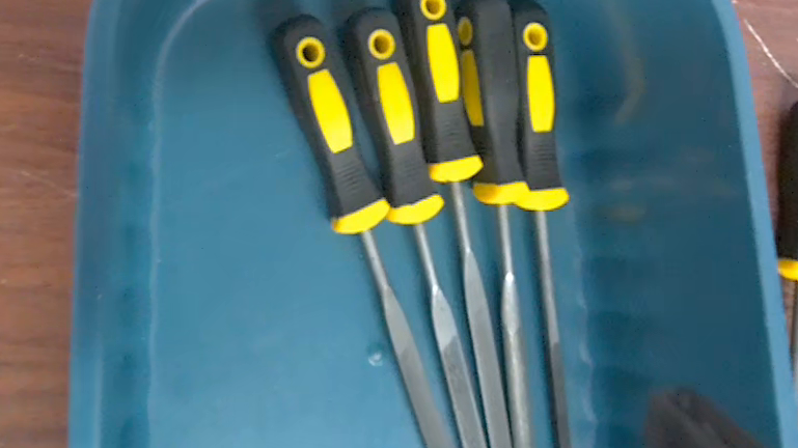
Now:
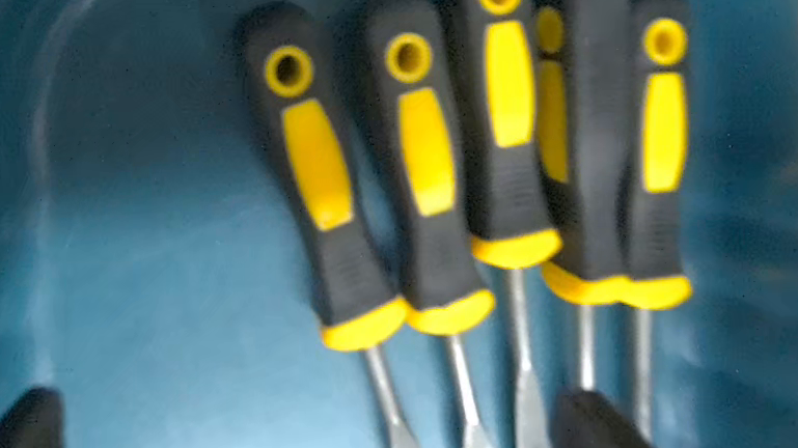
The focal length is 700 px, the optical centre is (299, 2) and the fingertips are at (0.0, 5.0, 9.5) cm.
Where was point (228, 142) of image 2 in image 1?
[272, 104]
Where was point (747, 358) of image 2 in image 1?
[608, 240]
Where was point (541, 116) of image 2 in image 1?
[464, 83]
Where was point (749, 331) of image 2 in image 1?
[608, 222]
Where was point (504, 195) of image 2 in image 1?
[445, 133]
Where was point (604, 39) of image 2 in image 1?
[497, 34]
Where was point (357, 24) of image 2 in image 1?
[349, 25]
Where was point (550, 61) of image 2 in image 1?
[467, 50]
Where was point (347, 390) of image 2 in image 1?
[351, 265]
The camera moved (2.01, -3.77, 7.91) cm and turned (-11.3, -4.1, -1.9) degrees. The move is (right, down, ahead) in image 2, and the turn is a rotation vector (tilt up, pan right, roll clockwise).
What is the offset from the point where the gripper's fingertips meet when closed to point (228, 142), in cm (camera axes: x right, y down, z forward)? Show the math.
In image 1: (272, 104)
Lens distortion: small
Without the rotation = (272, 104) rotated by (11.3, 4.1, 1.9) degrees = (321, -35)
Shift in y = -35 - 142 = -177 px
Pixels from centre = -35 - 2 = -37 px
Depth = (focal length * move down - pixels from centre * move ahead) / shift = (700 * (-3.77) - (-37) * 7.91) / (-177) = (-2639 - (-292.67)) / (-177) = -2346.33 / (-177) = 13.3 cm
Right of the camera ≈ -1.4 cm
Down from the camera ≈ 2.5 cm
From the fingertips = (right, down, depth) - fingertips = (-1.4, 2.5, 13.3) - (0.0, 5.0, 9.5) = (-1.4, -2.5, 3.8) cm
Is that point where the fingertips would close? no
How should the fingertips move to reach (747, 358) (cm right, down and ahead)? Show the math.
In image 1: (608, 240)
Lens distortion: small
Without the rotation = (608, 240) rotated by (11.3, 4.1, 1.9) degrees = (648, 110)
Shift in y = 110 - 358 = -248 px
Pixels from centre = 110 - 2 = 108 px
Depth = (focal length * move down - pixels from centre * move ahead) / shift = (700 * (-3.77) - 108 * 7.91) / (-248) = (-2639 - 854.28) / (-248) = -3493.28 / (-248) = 14.1 cm
Right of the camera ≈ 9.0 cm
Down from the camera ≈ 6.7 cm
From the fingertips = (right, down, depth) - fingertips = (9.0, 6.7, 14.1) - (0.0, 5.0, 9.5) = (9.0, 1.7, 4.6) cm
Is that point where the fingertips would close? no
